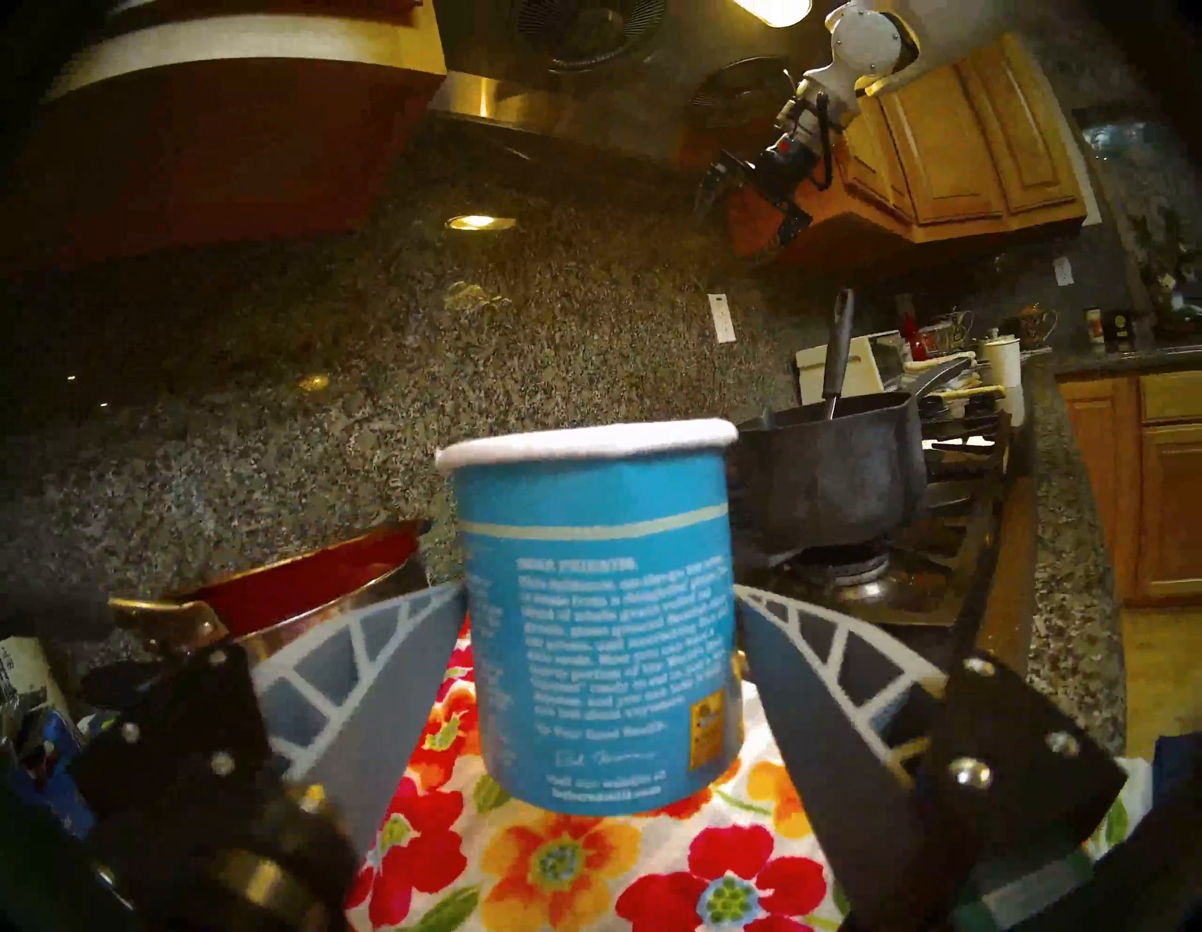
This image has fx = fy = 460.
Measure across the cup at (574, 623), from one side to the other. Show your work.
Physical span: about 6.3 cm
Opposite edges: (471, 634), (735, 608)
Span in the image = sqrt((735 - 471)^2 + (634 - 608)^2) = 265 px
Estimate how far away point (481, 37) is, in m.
0.479
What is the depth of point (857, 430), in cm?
29.9
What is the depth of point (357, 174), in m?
0.408
